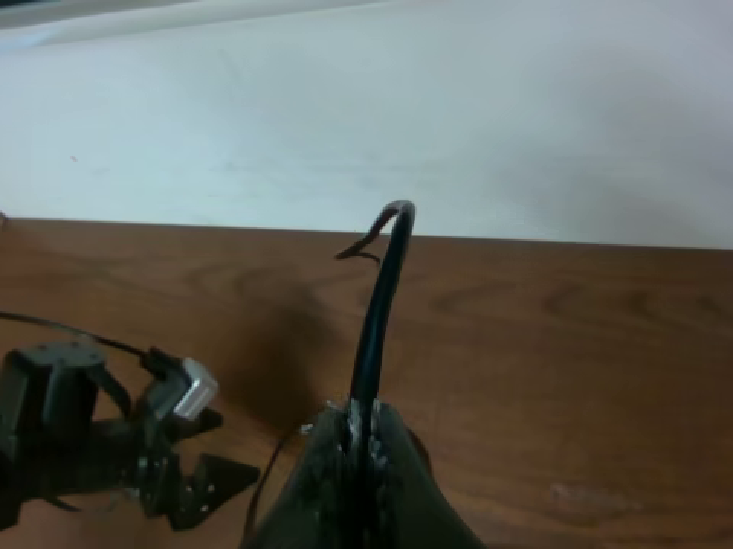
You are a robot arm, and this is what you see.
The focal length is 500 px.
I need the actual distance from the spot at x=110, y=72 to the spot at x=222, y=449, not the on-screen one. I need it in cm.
Around 48.1 centimeters.

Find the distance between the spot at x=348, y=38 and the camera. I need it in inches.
Close to 18.5 inches.

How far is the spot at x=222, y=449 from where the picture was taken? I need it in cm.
It's 62.5 centimeters away.

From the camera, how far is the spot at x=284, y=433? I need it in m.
It's 0.616 meters away.

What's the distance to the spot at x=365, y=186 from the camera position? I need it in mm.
Around 654 millimeters.

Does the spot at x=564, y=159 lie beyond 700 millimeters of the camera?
nope

